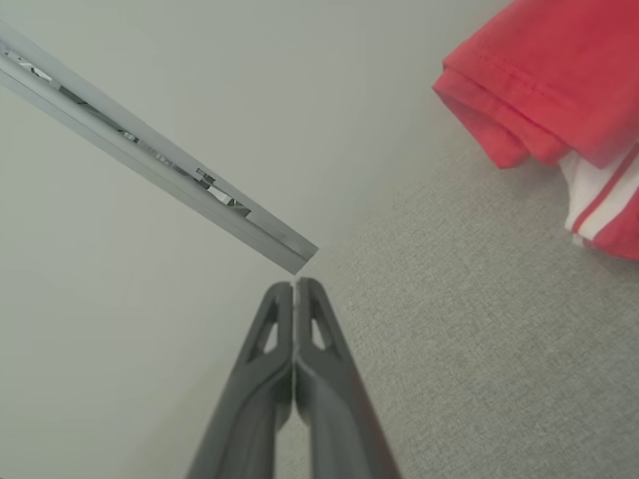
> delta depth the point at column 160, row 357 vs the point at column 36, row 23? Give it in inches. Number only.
10.1
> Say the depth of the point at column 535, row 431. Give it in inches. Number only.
7.1
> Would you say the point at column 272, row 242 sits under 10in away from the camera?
No.
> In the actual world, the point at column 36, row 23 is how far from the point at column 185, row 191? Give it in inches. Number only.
12.2
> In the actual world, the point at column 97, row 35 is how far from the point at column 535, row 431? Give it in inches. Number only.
27.4
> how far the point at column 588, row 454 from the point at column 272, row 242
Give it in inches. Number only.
25.7
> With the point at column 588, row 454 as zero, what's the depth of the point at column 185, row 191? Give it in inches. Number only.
22.3
